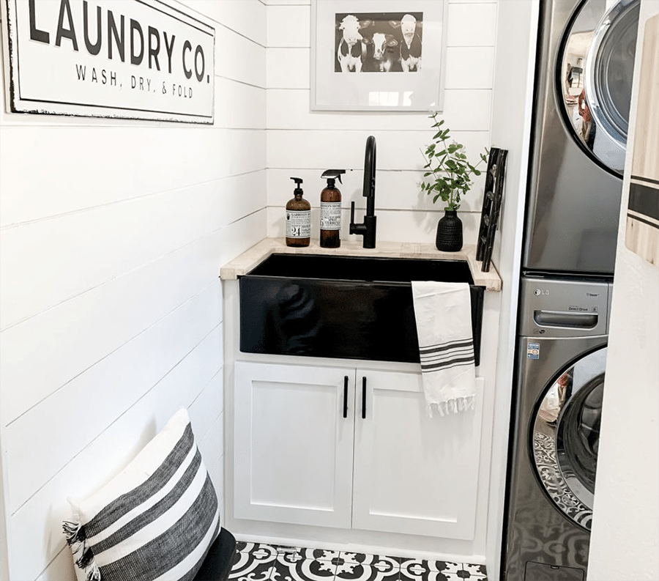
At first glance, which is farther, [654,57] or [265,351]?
[265,351]

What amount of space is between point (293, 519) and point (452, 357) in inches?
31.3

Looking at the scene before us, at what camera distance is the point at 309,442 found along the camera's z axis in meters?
2.40

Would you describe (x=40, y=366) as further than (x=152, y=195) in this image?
No

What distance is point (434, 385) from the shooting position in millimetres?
2262

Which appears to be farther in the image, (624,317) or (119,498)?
(119,498)

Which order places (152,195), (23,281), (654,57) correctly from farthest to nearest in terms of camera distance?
(152,195) > (23,281) > (654,57)

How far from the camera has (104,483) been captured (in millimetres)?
1561

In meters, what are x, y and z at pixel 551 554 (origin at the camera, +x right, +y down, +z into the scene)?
(0.68, 0.81, 2.24)

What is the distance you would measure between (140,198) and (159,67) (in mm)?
327

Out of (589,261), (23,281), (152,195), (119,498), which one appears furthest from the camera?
(589,261)

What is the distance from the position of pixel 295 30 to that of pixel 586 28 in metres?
1.22

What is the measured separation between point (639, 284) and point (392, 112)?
81.8 inches

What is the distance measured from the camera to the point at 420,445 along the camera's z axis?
236cm

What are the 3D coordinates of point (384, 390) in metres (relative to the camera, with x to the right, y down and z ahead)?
(0.18, 0.32, 2.34)

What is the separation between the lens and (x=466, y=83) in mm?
2730

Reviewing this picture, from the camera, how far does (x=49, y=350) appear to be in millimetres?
1312

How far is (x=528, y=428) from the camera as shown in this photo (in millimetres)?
2180

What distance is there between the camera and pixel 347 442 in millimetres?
2385

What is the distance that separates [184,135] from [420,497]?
4.53ft

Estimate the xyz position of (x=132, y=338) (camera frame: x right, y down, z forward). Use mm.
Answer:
(-451, 109, 1670)

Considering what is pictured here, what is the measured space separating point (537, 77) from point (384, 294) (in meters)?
0.77

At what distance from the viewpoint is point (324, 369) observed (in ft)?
7.69
